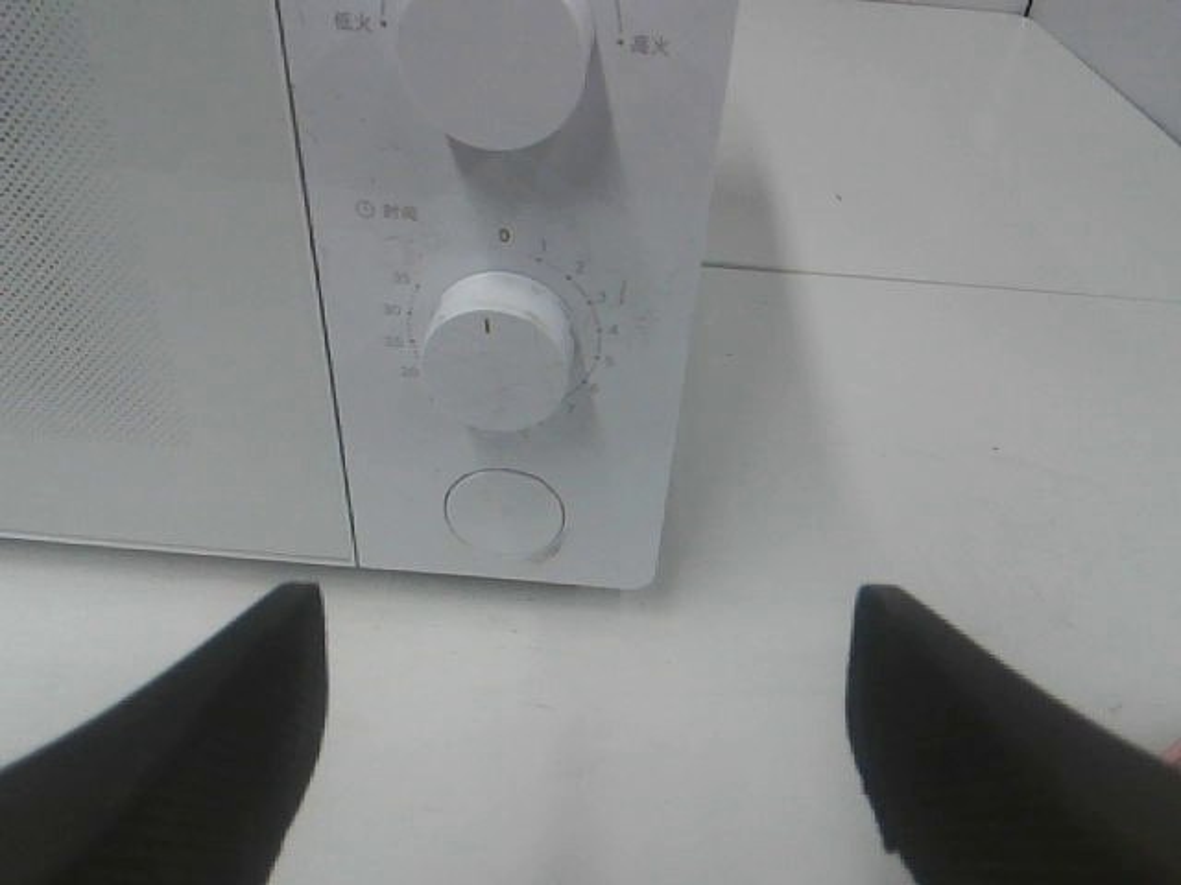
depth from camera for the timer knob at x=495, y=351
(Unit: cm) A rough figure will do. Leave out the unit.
22
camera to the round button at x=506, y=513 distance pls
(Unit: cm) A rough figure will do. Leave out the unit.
27
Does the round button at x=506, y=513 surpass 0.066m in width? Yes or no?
No.
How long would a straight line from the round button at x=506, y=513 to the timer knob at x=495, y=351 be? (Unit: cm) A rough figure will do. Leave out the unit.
7
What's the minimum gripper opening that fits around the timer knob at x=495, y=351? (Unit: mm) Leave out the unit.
37
